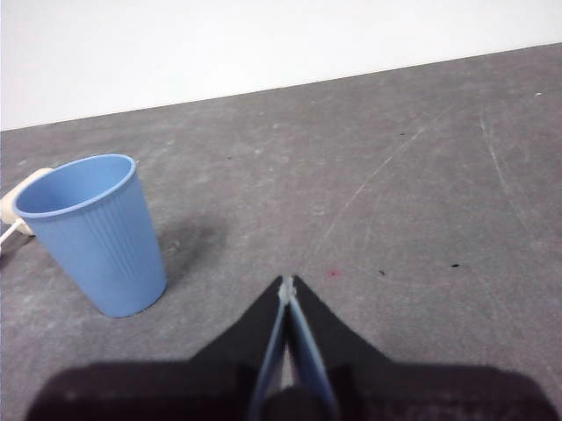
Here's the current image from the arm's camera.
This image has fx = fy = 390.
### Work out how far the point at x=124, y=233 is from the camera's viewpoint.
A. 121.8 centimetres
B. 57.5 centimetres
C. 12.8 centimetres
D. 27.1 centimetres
D. 27.1 centimetres

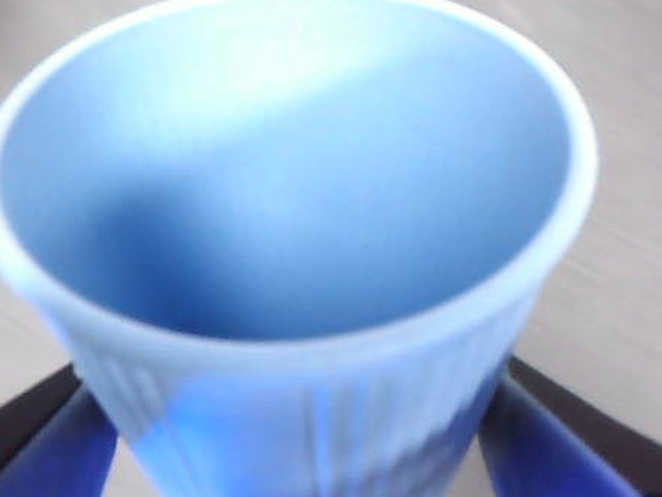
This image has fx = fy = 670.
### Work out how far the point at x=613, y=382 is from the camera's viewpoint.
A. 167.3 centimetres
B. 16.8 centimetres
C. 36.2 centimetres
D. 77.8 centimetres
C. 36.2 centimetres

